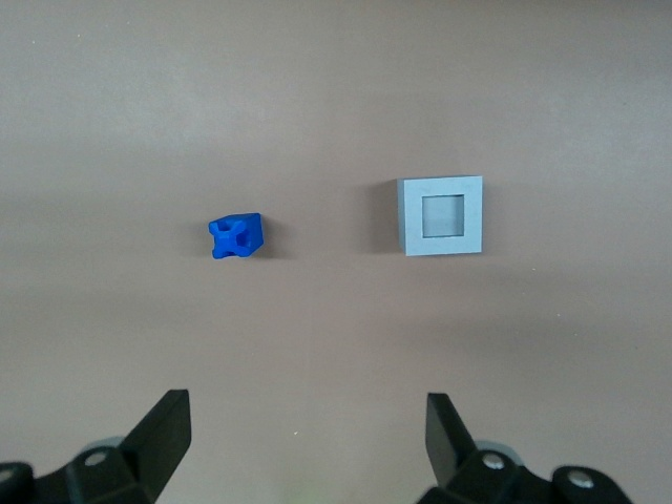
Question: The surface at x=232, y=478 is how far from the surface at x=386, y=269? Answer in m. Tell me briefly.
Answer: Roughly 0.421 metres in a straight line.

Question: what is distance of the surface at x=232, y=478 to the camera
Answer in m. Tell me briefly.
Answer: 0.644 metres, roughly.

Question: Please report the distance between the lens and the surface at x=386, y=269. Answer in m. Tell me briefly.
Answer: Somewhere near 0.569 metres.

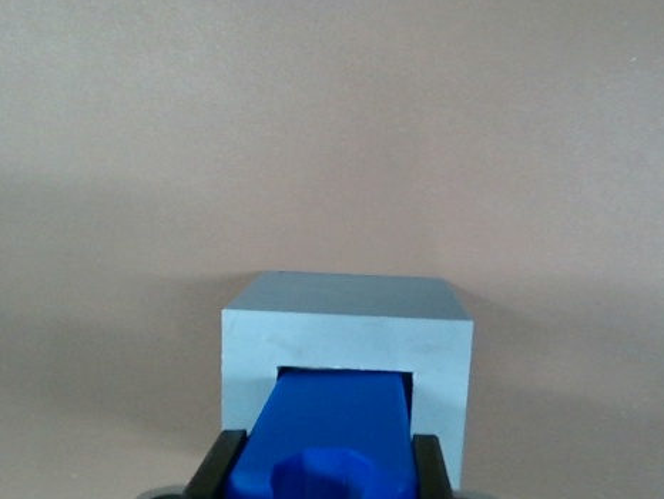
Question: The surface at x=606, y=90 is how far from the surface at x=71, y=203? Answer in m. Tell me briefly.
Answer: Roughly 0.263 metres in a straight line.

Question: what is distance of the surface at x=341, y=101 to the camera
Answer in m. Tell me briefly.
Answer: 0.261 metres, roughly.

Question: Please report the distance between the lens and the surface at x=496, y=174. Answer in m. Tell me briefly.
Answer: Somewhere near 0.261 metres.

